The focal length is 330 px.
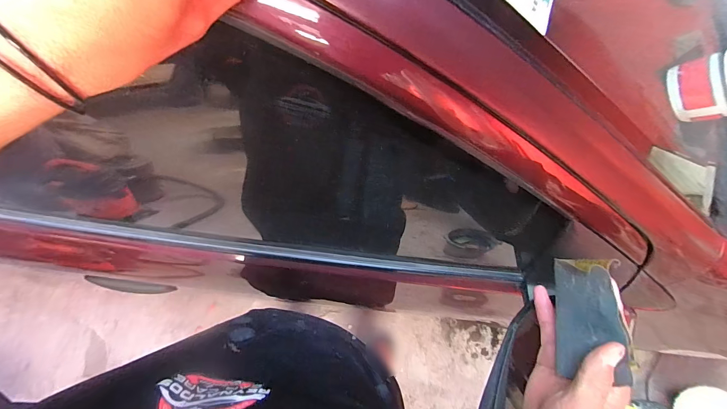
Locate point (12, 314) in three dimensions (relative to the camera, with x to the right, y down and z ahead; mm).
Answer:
(-1420, 443, 1348)

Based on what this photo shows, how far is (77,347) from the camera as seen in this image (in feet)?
4.37

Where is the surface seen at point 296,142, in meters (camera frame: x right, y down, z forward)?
(-0.141, -0.132, 0.705)

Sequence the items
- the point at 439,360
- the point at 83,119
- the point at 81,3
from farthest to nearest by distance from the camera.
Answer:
the point at 83,119 > the point at 439,360 > the point at 81,3

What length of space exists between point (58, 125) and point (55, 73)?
2.01m

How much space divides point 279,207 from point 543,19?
0.58 m

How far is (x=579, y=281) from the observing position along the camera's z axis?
313mm

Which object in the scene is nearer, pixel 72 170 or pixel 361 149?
pixel 361 149

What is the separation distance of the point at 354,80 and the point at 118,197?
170.7cm

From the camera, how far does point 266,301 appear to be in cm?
132.8

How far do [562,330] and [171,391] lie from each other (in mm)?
351

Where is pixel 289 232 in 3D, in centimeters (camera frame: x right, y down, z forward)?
(-16.3, 6.1, 73.4)

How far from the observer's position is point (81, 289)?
1.40 metres

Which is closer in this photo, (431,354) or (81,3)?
(81,3)

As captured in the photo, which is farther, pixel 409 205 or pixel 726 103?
pixel 409 205

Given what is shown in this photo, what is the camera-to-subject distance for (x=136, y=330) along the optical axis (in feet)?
4.48

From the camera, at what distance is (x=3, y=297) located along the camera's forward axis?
4.445 ft

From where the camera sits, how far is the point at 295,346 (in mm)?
419

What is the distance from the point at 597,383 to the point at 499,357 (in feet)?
0.76

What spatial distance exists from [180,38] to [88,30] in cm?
4.2

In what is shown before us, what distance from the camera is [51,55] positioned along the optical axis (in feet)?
0.44

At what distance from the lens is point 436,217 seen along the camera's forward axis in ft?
5.37

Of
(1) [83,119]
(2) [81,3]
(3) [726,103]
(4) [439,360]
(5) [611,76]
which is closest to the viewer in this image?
(2) [81,3]
